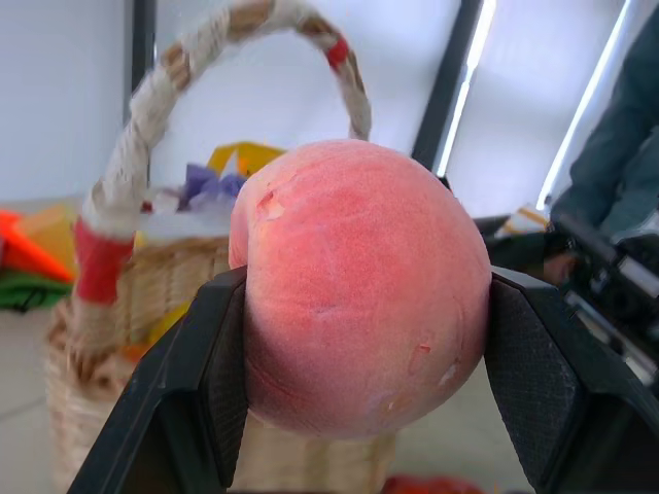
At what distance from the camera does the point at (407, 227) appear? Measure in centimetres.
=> About 8.1cm.
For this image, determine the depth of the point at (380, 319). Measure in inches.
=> About 3.0in.
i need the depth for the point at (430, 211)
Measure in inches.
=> About 3.4in.
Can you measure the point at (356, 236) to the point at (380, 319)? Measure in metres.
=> About 0.016m.
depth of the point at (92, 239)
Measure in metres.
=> About 0.153m.
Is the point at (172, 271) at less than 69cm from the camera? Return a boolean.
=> True
